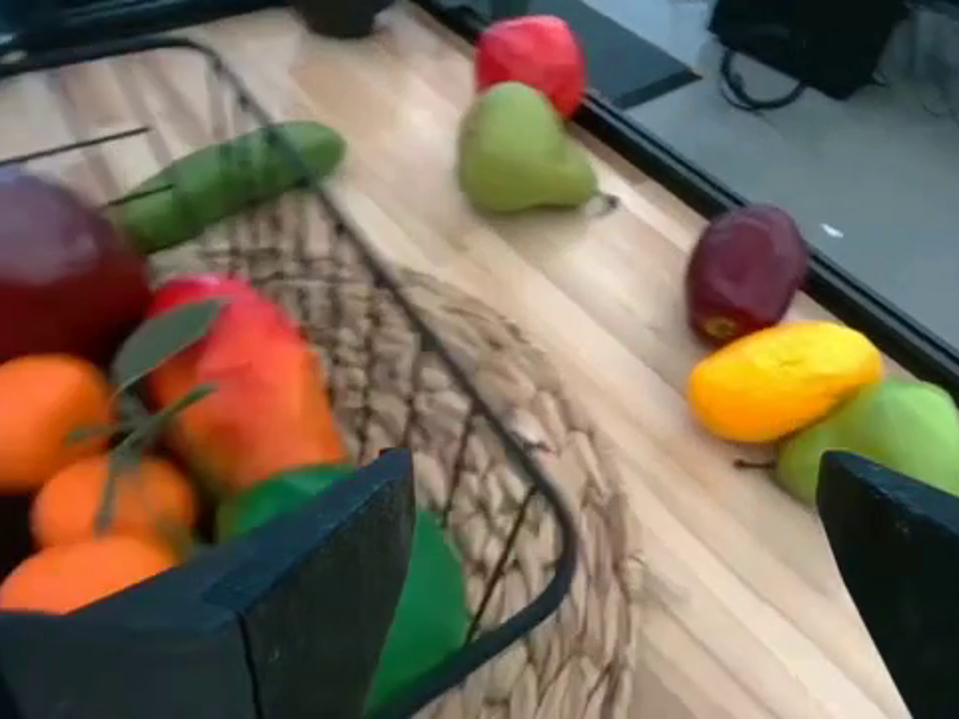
Please say distance from gripper finger tip until the dark red fruit at [746, 266]. -> roughly 27.0 centimetres
How far does the arm still need to advance before the fingertips are even with the red mango at [258, 430]? -> roughly 10.9 centimetres
How should I move, left or right, to get my gripper in line with the red mango at [258, 430]? -> left
